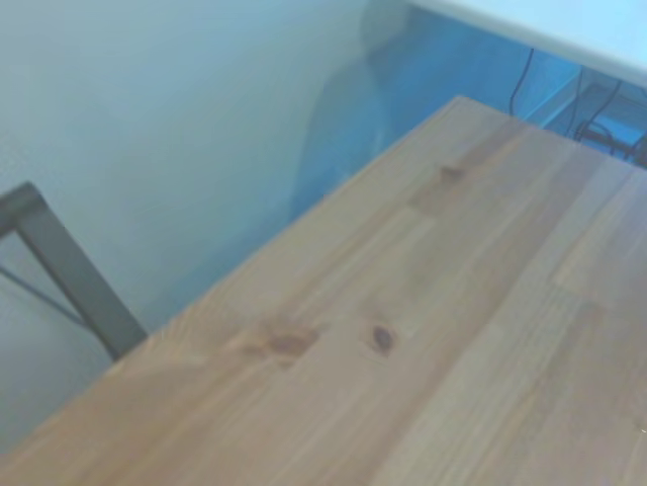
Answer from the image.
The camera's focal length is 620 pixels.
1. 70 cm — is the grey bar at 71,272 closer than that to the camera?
Yes
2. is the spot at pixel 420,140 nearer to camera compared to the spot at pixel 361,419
No
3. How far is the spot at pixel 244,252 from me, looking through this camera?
About 99.0 cm from the camera.
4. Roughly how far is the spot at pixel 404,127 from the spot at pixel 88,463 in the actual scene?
Around 99.3 cm, point to point.
